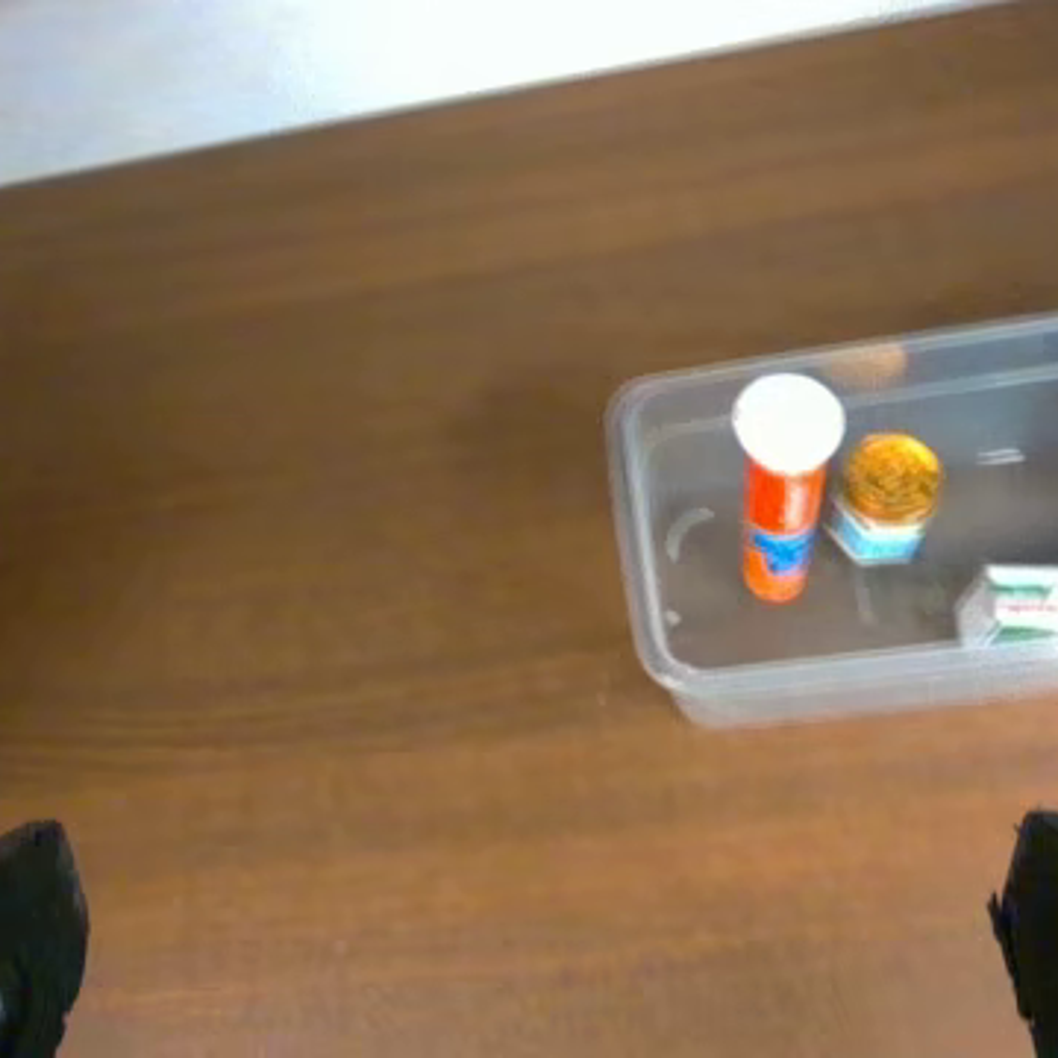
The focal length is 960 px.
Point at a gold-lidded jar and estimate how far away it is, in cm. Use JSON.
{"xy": [886, 489], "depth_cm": 40.4}
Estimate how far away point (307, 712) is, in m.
0.456
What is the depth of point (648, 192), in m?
0.567
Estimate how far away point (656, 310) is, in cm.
52.9
